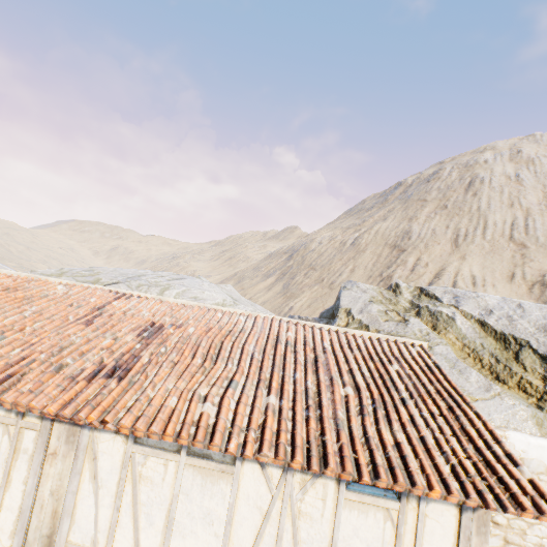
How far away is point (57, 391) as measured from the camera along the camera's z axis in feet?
13.6

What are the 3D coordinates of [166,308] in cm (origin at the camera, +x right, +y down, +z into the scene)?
(-242, 80, 737)

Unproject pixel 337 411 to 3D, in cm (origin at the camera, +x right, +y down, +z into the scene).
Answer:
(88, 192, 470)

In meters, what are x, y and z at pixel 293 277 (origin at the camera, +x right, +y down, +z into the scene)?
(2.98, 0.68, 52.56)

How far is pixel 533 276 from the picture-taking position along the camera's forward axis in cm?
3420

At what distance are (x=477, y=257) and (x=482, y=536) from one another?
40.8m

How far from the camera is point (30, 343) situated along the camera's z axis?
16.8 ft

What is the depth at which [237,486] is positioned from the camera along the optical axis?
4.54m

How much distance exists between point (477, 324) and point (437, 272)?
88.0ft

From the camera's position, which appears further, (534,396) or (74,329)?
(534,396)

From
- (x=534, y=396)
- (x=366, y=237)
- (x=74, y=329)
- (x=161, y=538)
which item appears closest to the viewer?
(x=161, y=538)

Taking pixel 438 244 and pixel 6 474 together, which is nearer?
pixel 6 474

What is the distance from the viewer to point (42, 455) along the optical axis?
15.3 ft

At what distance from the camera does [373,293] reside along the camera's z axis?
1752cm

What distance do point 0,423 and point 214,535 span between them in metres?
3.50

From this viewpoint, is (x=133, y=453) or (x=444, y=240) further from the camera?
(x=444, y=240)

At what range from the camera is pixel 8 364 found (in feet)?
14.7

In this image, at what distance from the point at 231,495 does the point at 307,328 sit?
3735 millimetres

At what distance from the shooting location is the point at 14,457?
469cm

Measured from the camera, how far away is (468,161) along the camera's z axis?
211 feet

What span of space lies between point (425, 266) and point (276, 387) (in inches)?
1551

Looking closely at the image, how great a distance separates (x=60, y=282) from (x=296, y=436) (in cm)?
699

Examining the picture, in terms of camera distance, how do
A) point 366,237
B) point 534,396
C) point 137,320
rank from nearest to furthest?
point 137,320 → point 534,396 → point 366,237
